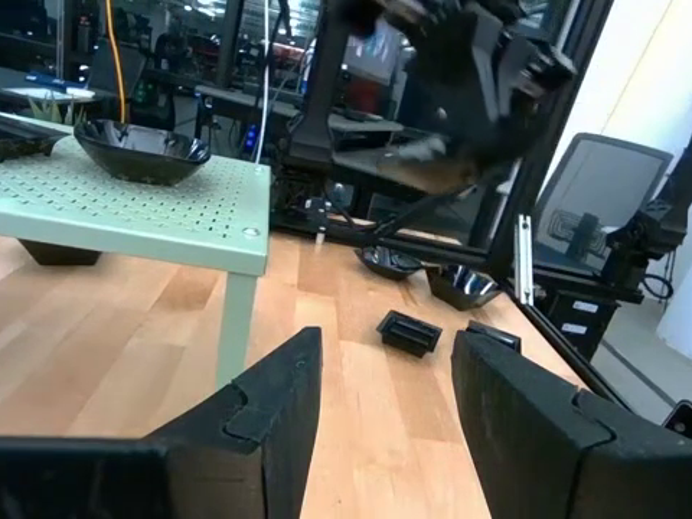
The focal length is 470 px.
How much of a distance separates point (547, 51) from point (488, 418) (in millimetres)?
327

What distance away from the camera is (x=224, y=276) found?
1.801 ft

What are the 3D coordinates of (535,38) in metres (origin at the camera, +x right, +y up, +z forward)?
(0.131, 0.153, 0.325)

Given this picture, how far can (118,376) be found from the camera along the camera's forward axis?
339 millimetres

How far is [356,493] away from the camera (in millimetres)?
288

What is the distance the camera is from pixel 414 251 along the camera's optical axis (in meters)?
0.769

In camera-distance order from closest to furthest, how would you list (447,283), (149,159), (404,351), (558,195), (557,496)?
(557,496)
(149,159)
(404,351)
(447,283)
(558,195)

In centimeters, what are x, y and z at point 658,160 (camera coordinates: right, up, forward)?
(77.5, 24.5, 117.2)

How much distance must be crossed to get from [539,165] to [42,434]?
2.252 feet

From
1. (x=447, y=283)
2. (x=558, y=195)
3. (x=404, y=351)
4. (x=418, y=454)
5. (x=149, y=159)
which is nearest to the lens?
(x=149, y=159)

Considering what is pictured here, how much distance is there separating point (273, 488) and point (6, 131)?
344mm

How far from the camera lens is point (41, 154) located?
1.025 feet

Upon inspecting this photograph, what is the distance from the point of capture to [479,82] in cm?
28.2

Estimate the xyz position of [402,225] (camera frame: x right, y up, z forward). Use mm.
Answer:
(93, 56, 776)

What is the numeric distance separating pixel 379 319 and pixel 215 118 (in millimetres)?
1057

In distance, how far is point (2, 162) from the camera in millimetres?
279

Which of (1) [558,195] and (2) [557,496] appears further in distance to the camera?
(1) [558,195]

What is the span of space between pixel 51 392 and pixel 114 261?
0.754 ft

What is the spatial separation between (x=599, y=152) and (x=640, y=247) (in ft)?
1.457

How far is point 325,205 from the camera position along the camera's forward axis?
0.780m

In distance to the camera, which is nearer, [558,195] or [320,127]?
[320,127]

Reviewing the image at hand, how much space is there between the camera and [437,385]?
0.434 metres

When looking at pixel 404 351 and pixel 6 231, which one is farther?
pixel 404 351
